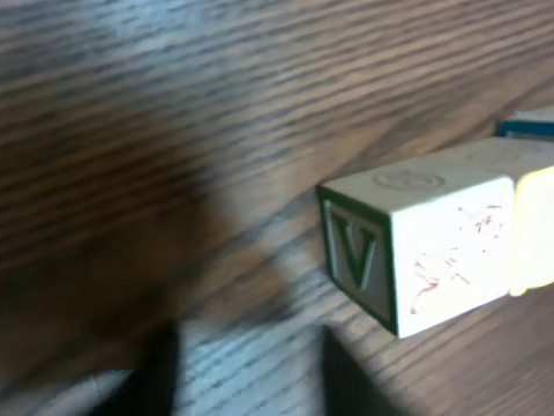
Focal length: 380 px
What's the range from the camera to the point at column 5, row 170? 70 millimetres
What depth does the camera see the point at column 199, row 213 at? 89 millimetres
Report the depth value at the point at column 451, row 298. 83 millimetres
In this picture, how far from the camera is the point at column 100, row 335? 87 millimetres
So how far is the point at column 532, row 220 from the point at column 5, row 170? 111 millimetres
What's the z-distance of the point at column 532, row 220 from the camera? 86 millimetres
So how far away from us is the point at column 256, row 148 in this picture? 90 millimetres
